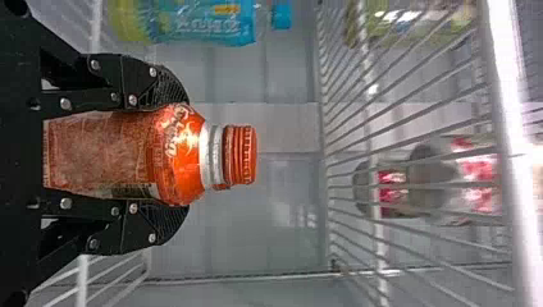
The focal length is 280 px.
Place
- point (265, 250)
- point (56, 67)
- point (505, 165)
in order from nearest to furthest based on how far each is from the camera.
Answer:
point (56, 67), point (505, 165), point (265, 250)

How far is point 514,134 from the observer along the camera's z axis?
4.96 inches

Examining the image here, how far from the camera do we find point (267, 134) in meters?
0.461

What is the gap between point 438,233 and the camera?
1.565 ft

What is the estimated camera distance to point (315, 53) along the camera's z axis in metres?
0.505

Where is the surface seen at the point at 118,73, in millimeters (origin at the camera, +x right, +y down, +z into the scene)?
(-70, -35, 123)

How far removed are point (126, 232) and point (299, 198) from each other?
361 mm

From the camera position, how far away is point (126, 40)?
0.322 m

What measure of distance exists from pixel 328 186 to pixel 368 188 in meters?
0.166

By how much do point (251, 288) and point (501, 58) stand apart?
0.362 metres

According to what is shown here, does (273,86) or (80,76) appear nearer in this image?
(80,76)

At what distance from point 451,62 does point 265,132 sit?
1.268 ft

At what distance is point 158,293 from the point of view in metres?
0.365

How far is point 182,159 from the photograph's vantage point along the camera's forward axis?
0.137 meters

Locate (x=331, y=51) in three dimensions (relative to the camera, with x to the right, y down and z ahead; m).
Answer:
(0.091, -0.167, 0.460)

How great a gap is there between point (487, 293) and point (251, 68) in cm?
46.8

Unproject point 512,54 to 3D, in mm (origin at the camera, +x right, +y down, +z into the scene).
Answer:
(114, -47, 132)

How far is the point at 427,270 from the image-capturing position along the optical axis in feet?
1.392

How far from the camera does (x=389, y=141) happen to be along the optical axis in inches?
18.66

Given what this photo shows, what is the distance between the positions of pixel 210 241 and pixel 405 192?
31.3cm

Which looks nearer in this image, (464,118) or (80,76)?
(80,76)

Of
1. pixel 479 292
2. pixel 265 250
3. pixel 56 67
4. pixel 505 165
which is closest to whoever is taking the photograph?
pixel 56 67

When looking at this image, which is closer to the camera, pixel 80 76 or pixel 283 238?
pixel 80 76
